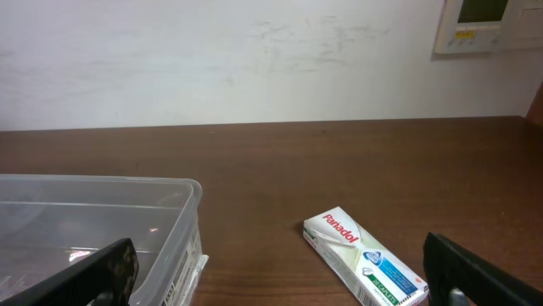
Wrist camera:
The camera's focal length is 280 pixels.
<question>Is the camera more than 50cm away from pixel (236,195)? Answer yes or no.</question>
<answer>no</answer>
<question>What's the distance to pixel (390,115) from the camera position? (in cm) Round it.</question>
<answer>Depth: 62cm.</answer>
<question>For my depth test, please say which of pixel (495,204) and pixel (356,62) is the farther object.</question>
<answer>Pixel (356,62) lies farther out.</answer>
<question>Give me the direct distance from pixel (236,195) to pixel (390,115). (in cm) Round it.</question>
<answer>I get 41cm.</answer>
